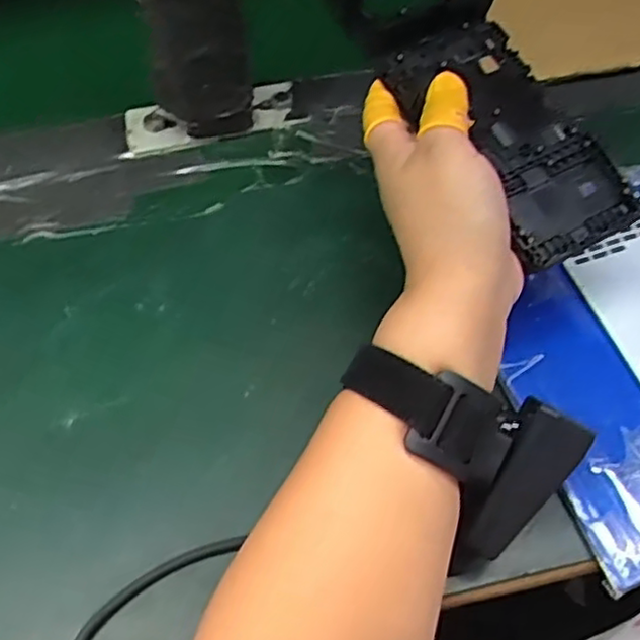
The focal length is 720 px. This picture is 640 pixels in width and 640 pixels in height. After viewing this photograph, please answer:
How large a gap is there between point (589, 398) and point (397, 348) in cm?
14.2

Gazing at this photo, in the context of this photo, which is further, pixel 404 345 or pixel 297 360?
pixel 297 360

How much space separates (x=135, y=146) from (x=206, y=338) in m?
0.158

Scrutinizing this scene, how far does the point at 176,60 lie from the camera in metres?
0.408

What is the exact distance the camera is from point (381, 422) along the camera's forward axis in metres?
0.280

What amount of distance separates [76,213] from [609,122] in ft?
1.137

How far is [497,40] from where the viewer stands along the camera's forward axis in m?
0.382

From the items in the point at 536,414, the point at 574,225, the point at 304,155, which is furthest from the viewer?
the point at 304,155

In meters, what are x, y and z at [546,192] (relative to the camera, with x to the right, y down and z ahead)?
(0.110, -0.062, 0.347)

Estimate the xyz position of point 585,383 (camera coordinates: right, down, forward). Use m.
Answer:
(0.140, 0.033, 0.379)

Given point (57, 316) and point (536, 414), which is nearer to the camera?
point (536, 414)

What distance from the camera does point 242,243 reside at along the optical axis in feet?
1.410

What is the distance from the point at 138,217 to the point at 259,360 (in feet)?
0.422

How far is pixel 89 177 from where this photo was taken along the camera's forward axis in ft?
1.505

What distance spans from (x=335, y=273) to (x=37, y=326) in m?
0.171

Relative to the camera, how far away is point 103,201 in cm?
44.9

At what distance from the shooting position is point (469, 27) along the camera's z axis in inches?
15.01

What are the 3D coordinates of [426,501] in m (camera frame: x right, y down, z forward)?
(0.041, 0.069, 0.276)

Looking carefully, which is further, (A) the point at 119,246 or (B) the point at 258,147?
(B) the point at 258,147

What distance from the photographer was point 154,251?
425 mm

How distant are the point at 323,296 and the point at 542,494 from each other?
0.162 metres

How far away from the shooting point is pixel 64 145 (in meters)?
0.467

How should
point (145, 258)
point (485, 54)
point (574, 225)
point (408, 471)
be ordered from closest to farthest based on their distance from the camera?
point (408, 471), point (574, 225), point (485, 54), point (145, 258)
